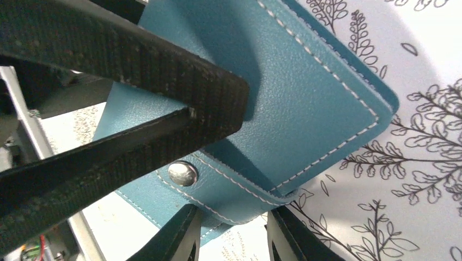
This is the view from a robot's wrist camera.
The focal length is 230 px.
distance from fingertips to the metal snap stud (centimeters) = 3.2
